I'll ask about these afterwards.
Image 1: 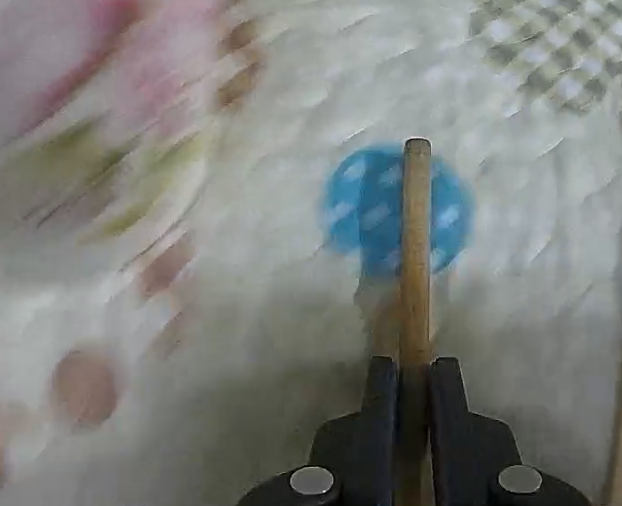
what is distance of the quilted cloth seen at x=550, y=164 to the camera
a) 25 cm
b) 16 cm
b
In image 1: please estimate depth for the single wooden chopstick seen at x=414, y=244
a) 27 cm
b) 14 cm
b
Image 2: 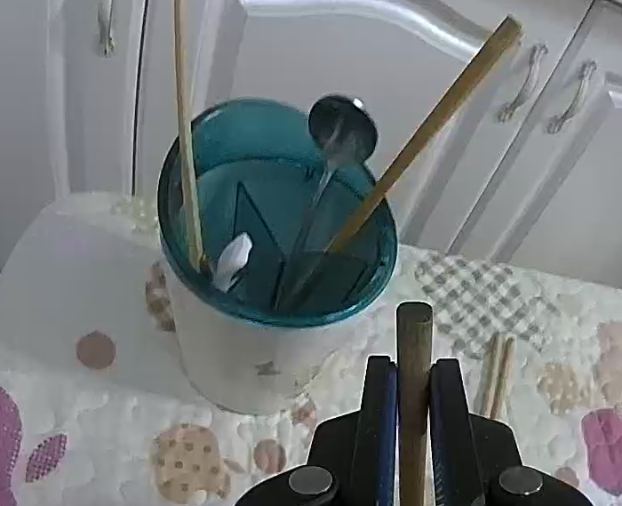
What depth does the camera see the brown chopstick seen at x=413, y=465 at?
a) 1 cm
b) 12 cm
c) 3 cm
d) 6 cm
b
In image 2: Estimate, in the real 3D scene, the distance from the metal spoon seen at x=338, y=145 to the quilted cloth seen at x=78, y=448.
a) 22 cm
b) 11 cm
a
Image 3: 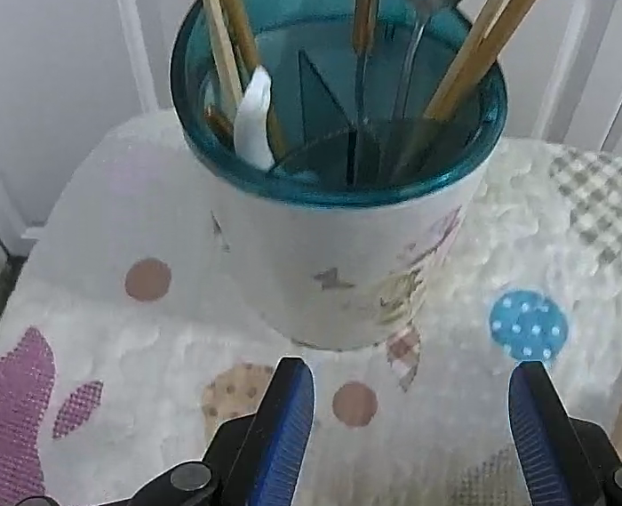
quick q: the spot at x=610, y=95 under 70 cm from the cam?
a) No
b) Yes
b
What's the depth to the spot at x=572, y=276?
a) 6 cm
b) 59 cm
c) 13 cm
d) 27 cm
d
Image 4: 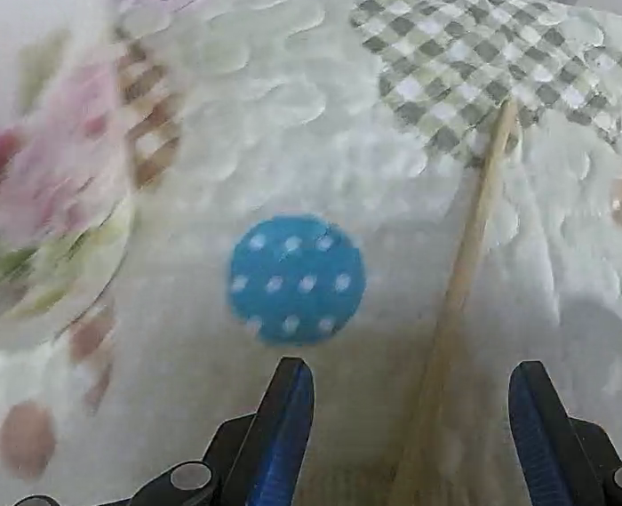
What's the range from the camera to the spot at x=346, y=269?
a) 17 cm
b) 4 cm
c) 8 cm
a
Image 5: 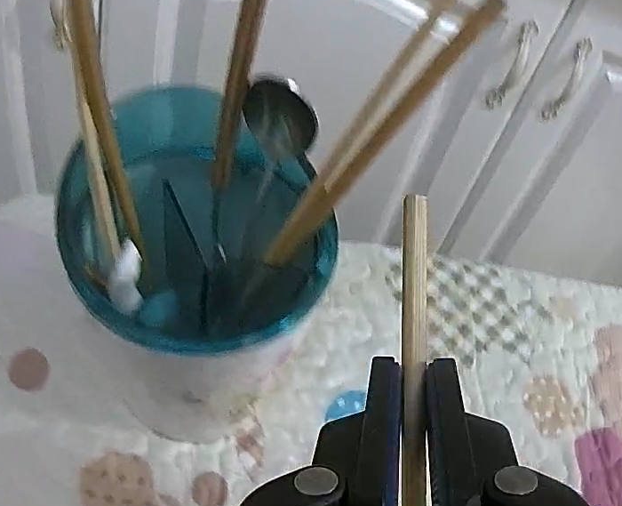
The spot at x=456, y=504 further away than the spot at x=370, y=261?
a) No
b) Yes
a
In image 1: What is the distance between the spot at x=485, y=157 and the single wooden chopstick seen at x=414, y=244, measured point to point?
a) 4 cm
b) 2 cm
a
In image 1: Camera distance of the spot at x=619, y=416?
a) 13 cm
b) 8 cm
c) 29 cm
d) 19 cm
a
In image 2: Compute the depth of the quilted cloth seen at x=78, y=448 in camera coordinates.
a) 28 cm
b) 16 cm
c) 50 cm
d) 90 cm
a
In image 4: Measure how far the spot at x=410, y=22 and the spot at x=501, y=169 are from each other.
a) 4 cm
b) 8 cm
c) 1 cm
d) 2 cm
b
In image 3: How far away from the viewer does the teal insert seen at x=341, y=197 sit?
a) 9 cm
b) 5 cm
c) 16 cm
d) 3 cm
c
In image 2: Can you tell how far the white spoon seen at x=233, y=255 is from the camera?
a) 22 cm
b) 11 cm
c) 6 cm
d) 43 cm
a
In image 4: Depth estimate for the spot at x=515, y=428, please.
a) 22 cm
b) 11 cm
b
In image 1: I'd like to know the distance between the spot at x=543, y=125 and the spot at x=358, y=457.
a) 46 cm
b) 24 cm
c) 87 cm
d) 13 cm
d
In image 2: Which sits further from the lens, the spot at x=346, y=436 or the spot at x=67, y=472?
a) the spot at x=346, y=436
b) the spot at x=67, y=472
b
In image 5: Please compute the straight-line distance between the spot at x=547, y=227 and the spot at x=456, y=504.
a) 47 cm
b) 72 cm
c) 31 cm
b
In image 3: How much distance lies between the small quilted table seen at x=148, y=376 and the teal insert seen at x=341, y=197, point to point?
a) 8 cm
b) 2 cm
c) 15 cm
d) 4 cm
c
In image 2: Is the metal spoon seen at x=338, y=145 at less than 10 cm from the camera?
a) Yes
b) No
b
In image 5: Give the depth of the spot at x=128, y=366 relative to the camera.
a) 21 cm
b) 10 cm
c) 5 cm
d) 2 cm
a
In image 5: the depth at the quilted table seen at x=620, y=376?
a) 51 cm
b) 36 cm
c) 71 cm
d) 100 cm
b
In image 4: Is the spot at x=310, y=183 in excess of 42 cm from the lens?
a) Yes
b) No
b
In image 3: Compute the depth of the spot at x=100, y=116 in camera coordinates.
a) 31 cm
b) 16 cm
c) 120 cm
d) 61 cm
d
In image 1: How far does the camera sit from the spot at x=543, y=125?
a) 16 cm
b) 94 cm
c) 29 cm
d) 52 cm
a
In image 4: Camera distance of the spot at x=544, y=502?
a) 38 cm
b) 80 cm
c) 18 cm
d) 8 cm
d
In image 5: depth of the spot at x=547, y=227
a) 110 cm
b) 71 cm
b
